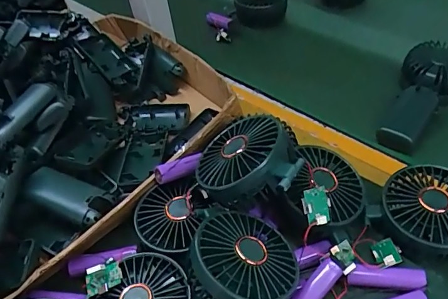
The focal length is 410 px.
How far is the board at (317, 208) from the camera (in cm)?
34.2
